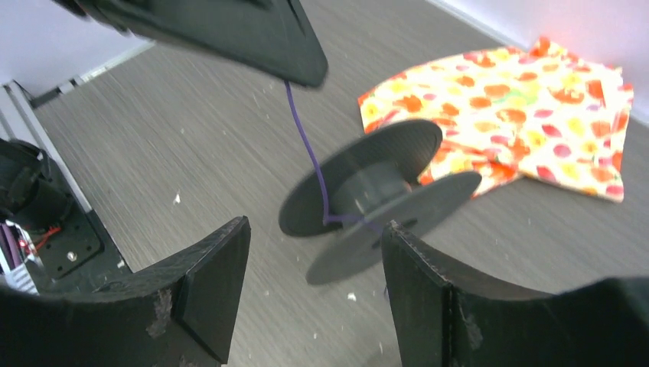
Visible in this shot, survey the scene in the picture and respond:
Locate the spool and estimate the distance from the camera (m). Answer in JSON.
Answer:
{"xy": [375, 188], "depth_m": 0.315}

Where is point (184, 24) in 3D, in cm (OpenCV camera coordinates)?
(-4.6, -5.5, 11.0)

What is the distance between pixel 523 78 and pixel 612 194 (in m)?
0.213

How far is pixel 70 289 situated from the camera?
0.419 meters

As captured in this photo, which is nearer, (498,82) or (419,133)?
(419,133)

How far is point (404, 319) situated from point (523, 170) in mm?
416

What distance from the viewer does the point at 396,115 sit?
47.6cm

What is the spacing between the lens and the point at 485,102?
50.0 centimetres

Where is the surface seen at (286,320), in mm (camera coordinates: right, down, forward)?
(-41, 160, 397)

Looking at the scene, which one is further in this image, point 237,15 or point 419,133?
point 419,133

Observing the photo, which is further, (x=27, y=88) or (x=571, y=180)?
(x=27, y=88)

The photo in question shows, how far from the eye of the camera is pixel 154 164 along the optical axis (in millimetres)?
505

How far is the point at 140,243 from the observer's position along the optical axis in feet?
1.468

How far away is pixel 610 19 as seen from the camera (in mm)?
488

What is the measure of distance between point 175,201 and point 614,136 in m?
0.637

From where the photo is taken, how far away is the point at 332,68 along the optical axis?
581mm

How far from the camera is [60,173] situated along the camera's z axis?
19.52 inches

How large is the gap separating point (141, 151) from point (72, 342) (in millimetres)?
534
